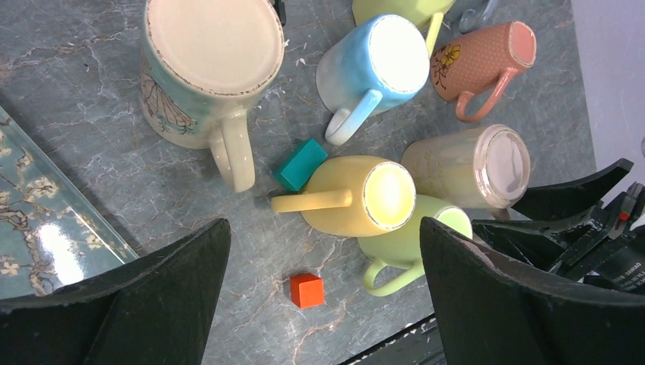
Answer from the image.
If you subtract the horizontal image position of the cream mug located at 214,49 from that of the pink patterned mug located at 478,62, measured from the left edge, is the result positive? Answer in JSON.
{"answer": "yes"}

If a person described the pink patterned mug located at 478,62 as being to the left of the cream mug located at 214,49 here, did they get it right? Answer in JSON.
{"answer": "no"}

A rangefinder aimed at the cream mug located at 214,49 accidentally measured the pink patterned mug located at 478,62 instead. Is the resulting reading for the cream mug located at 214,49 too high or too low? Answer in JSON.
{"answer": "too high"}

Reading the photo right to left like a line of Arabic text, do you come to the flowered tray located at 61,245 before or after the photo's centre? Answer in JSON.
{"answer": "after"}

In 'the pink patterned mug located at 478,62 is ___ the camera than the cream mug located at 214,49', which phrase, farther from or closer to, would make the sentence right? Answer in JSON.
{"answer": "farther from"}

